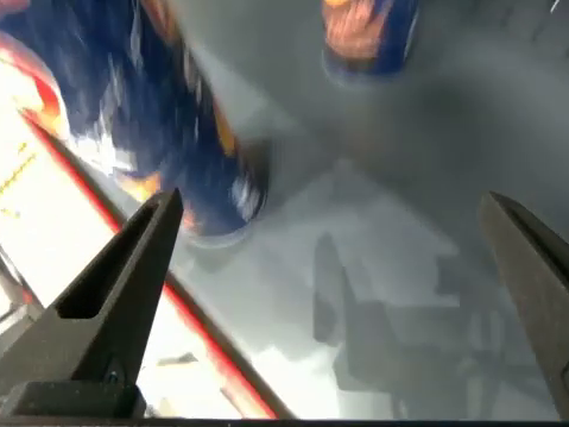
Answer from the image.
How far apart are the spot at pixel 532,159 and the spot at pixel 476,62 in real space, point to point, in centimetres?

8.8 cm.

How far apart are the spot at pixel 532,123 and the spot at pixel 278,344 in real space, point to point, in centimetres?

22.7 cm.

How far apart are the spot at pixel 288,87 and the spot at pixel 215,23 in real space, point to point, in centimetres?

10.6 cm.

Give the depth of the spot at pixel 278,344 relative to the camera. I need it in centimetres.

23.9 cm.

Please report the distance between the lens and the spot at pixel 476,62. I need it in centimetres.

28.3 cm.

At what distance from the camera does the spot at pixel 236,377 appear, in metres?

0.233 m.

